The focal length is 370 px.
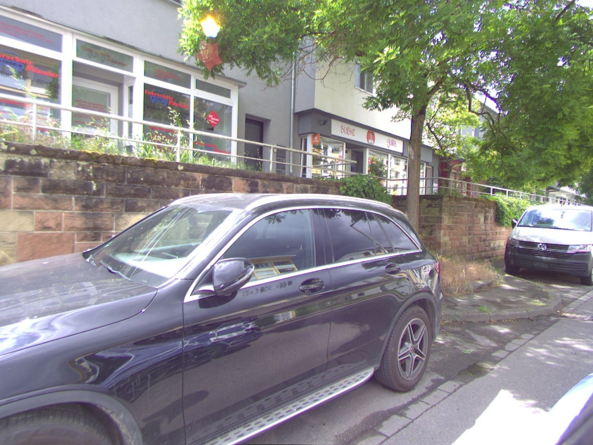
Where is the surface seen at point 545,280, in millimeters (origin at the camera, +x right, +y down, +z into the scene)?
(5472, 1234, 8491)

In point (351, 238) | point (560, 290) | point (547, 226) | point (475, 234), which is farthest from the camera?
point (475, 234)

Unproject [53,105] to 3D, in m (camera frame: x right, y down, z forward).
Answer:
(-2.51, -1.16, 3.64)

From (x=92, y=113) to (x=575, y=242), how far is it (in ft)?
34.2

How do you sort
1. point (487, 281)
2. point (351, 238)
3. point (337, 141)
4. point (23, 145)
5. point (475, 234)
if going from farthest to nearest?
point (337, 141)
point (475, 234)
point (487, 281)
point (23, 145)
point (351, 238)

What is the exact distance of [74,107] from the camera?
378 centimetres

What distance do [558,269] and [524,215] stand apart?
78.2 inches

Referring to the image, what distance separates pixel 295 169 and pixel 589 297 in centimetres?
788

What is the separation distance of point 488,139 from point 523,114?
5.07 m

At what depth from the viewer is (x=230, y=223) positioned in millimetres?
2269

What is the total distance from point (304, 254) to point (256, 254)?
1.71 ft

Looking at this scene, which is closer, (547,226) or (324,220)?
(324,220)

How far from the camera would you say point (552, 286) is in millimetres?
8659

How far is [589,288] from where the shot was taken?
8710 mm

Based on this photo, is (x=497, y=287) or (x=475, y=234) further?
(x=475, y=234)

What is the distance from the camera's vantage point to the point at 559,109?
548 centimetres

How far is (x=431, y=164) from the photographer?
1929 cm

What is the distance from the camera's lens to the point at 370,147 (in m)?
14.4

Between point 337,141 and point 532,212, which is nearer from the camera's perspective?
point 532,212

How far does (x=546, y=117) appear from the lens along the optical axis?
5607 millimetres

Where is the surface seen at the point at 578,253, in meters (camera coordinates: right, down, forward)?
(6.64, 0.71, 9.11)

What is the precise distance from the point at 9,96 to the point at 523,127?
6.64 metres

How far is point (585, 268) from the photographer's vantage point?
9.11 metres
